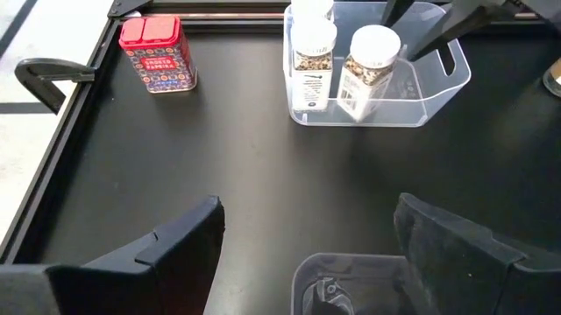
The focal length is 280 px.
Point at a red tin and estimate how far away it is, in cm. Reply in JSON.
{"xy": [159, 52], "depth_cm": 33.1}
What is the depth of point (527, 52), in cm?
42.3
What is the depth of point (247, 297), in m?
0.268
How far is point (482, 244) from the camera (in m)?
0.066
